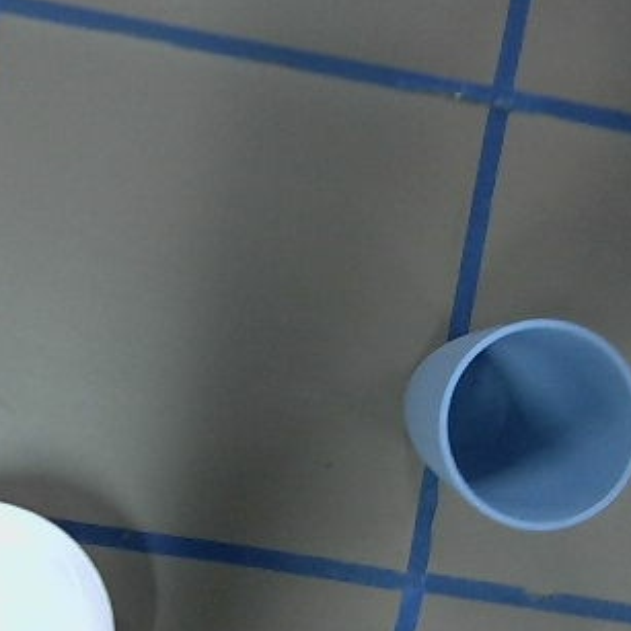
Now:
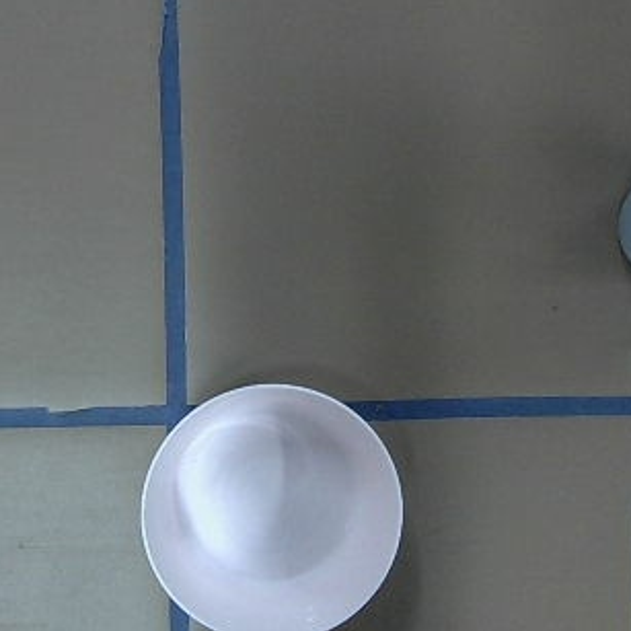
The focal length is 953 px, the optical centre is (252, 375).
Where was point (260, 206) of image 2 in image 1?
[37, 305]
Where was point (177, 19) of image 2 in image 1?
out of view
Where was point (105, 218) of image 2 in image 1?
out of view
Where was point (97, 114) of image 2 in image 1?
out of view
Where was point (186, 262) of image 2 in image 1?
out of view
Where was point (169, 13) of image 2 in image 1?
out of view
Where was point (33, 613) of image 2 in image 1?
out of view
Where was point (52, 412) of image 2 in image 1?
out of view
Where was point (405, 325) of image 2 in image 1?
[169, 456]
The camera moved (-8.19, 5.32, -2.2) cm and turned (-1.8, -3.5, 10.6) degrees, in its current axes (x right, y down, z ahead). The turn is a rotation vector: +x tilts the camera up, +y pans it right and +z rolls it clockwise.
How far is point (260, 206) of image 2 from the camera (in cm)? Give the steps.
Same point in image 1: (37, 305)
Lens distortion: small
With the camera's turn undone = (37, 305) rotated by (1.8, 3.5, -10.6) degrees = (85, 311)
Parallax in x = 85 − 260 = -175 px
Pixels from centre = 85 − 252 = -167 px
Depth = (focal length × move right − pixels from centre × move ahead) ÷ parallax = (953 × (-8.19) − (-167) × (-2.2)) ÷ (-175) = (-7805.07 − 367.4) ÷ (-175) = -8172.47 ÷ (-175) = 46.7 cm
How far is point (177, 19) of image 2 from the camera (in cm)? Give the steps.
Same point in image 1: out of view, so can't triangulate
Depth by eye ≈ 46.4 cm
